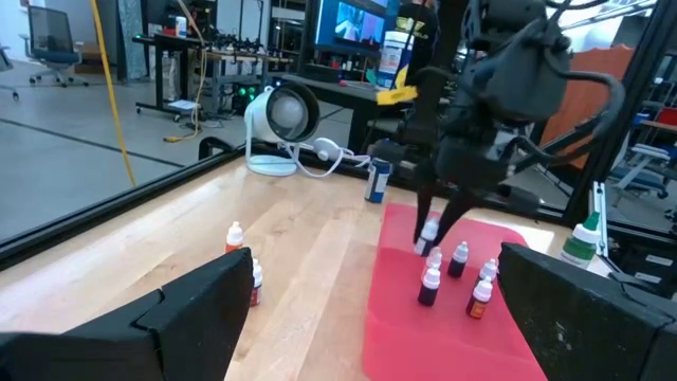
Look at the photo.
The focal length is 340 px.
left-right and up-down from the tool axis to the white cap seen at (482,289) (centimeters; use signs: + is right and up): +14, -17
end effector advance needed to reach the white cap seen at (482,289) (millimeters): 216
